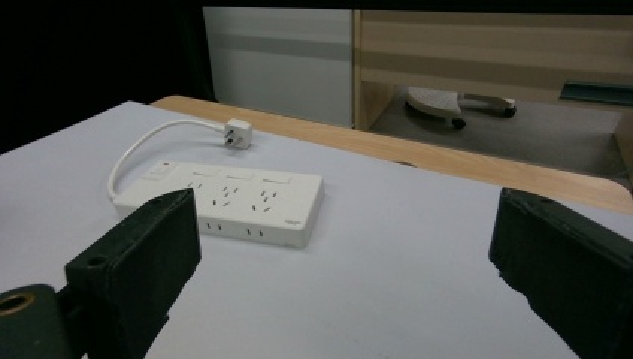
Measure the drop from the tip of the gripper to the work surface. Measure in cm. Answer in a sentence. The tips are 15.7 cm up.
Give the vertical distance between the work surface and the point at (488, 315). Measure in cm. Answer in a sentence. It's 0.0 cm up.
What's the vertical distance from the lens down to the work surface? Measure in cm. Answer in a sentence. It's 22.7 cm up.
